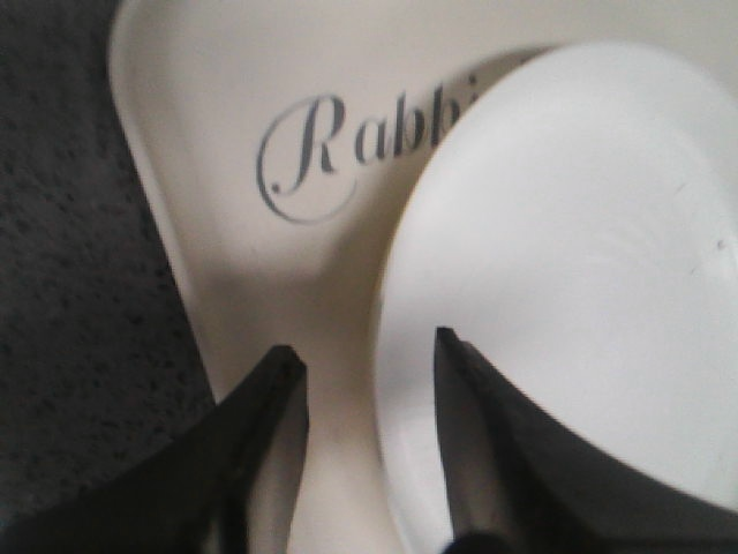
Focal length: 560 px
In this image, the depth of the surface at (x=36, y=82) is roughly 5in.
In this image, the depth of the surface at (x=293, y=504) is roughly 4in.
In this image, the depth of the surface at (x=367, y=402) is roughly 6in.
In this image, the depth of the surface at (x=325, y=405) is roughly 6in.
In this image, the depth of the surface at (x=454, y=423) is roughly 4in.
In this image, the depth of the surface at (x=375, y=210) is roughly 6in.
